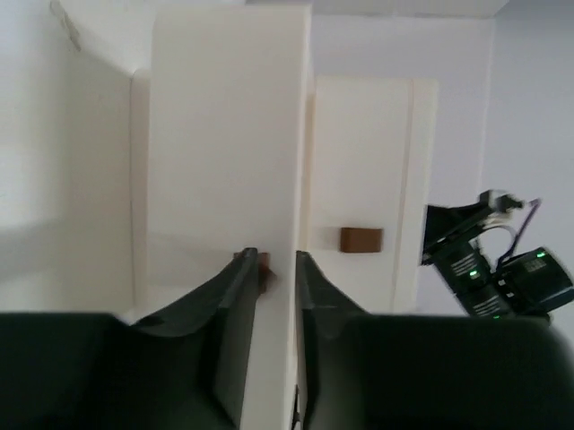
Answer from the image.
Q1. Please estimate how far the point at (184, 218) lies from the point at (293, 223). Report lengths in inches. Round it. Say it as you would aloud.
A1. two inches

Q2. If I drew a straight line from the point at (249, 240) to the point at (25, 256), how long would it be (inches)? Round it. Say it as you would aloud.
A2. five inches

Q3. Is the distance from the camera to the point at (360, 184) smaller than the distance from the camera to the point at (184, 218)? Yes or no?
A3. no

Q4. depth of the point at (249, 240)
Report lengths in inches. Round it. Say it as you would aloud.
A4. six inches

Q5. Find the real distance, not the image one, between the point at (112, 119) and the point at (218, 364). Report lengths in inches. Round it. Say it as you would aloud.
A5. ten inches

